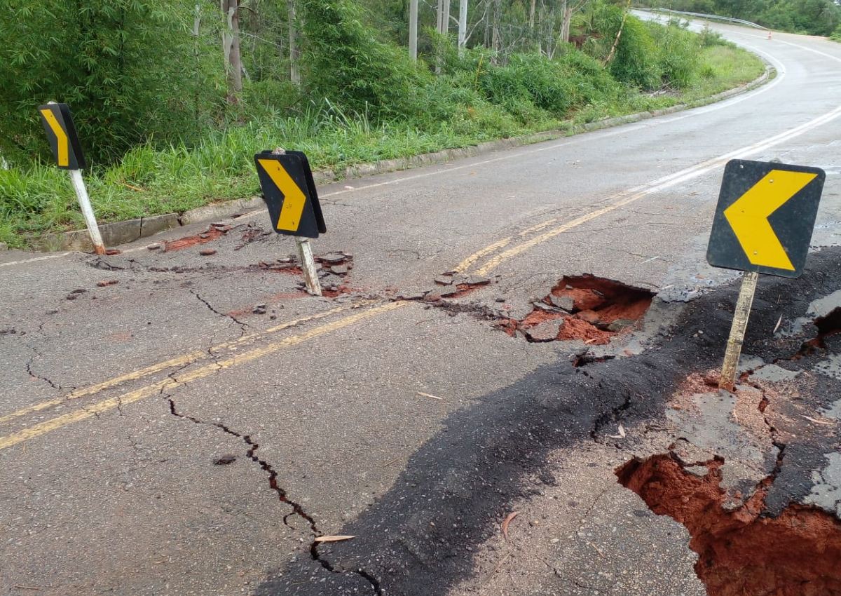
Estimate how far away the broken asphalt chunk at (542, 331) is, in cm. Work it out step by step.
Endpoints: (525, 334), (561, 328)
Real size ≈ 26.9 cm
Apparent size = √((561 − 525)² + (334 − 328)²) = 36 px
Focal length ≈ 620 px
Depth = focal length × real size ÷ apparent size = 620 × 26.9 ÷ 36 = 463.3 cm
